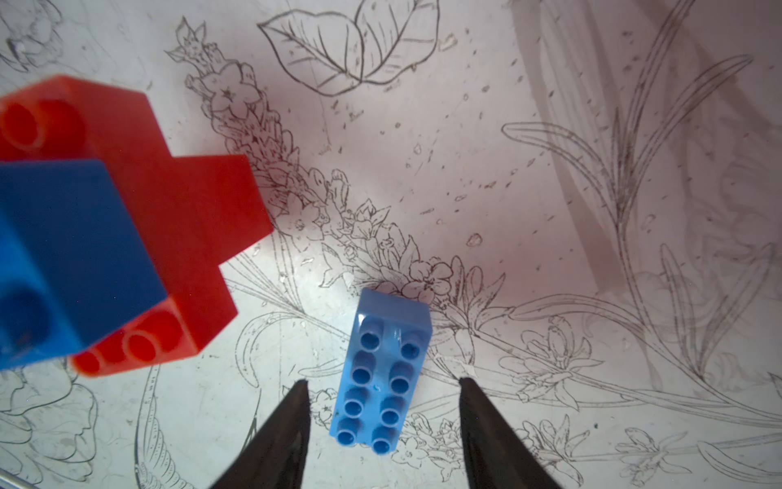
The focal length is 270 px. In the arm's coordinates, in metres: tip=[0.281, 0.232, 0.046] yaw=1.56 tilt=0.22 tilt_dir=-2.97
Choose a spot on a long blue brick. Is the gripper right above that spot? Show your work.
Long blue brick: pixel (382, 377)
Where the gripper would land: (388, 361)
Gap right in the picture ≈ -0.002 m
Gap up in the picture ≈ -0.008 m
Picture right, in the arm's axes = (cos(yaw), sin(yaw)) = (cos(1.56), sin(1.56)) = (0.011, 1.000)
Picture up, in the arm's axes = (-sin(yaw), cos(yaw)) = (-1.000, 0.011)
Move = gap right × picture right + gap up × picture up = -0.002 × (0.011, 1.000) + (-0.008) × (-1.000, 0.011) = (0.008, -0.002) m
Target = tip + move = (0.281, 0.232) + (0.008, -0.002) = (0.289, 0.230) m
Distance to move = √(0.008² + (-0.002)²) = 0.008 m
Lined up (within 0.02 m)? 0.008 < 0.02, so yes
